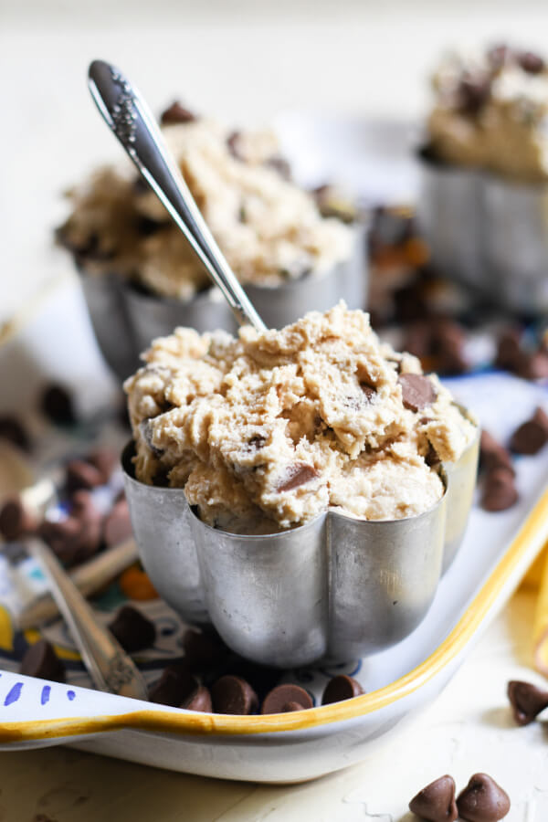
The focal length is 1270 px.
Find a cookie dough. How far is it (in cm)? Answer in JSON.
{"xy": [292, 424], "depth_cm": 29.0}
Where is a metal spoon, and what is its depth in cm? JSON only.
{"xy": [163, 177], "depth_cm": 32.0}
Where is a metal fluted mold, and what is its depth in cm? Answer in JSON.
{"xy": [292, 577], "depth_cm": 27.9}
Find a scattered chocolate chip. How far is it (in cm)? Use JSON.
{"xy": [132, 629], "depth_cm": 31.8}
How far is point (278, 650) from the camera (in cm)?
29.1
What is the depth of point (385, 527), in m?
0.275
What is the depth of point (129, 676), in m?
0.304
